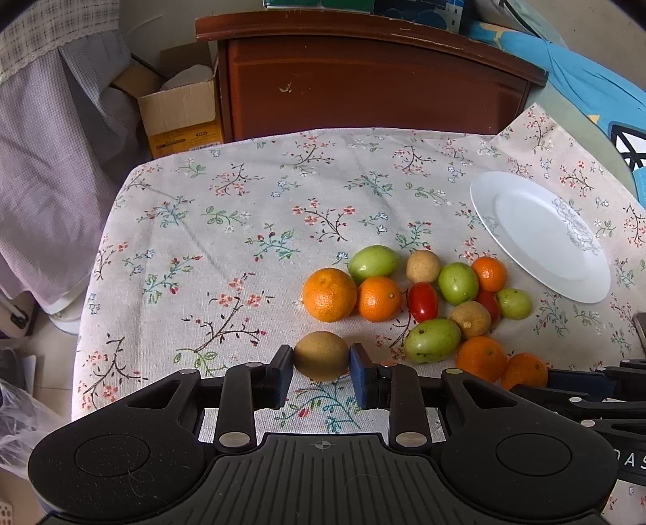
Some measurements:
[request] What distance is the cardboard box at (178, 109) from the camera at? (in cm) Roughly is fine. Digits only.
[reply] 37
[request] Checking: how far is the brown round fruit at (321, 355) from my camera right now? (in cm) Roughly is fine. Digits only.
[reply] 14
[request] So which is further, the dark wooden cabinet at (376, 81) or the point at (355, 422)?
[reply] dark wooden cabinet at (376, 81)
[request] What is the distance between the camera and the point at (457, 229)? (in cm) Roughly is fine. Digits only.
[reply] 27
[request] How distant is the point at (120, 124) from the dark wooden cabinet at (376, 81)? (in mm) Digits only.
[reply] 377
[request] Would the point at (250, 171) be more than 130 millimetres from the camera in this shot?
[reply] Yes.
